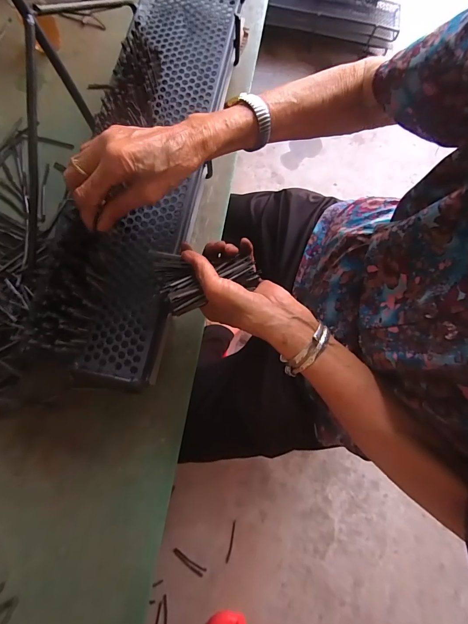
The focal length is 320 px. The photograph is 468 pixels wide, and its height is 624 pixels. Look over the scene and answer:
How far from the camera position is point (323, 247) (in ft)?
1.623

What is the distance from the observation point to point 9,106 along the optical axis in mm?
472

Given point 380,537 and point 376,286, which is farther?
point 380,537

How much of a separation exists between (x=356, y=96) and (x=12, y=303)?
0.487 m

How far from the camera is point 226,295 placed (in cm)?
31.1

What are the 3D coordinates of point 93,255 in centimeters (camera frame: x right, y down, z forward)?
(-16.3, -6.9, 35.5)

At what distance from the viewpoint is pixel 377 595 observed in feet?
3.238

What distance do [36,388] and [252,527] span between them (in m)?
0.799

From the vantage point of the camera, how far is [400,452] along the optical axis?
30.7 cm

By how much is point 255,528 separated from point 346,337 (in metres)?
0.821

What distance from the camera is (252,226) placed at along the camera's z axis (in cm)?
57.7

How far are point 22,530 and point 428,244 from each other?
0.523 metres

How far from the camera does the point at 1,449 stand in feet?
1.342

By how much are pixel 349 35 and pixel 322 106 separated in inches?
51.32

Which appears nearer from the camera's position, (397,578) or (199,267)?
(199,267)

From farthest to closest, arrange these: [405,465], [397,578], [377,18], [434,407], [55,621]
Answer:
[377,18] > [397,578] > [55,621] > [405,465] > [434,407]

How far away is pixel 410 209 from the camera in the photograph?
35.3 cm

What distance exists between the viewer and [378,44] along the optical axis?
3.809ft

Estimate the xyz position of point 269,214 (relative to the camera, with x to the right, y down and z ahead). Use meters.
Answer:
(0.060, -0.176, 0.547)

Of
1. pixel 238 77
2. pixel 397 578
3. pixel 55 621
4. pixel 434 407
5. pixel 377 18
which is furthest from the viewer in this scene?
pixel 377 18

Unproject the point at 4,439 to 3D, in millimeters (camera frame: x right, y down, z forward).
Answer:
(-290, 153, 410)

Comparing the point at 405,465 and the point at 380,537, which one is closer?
the point at 405,465

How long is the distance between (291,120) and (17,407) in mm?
479
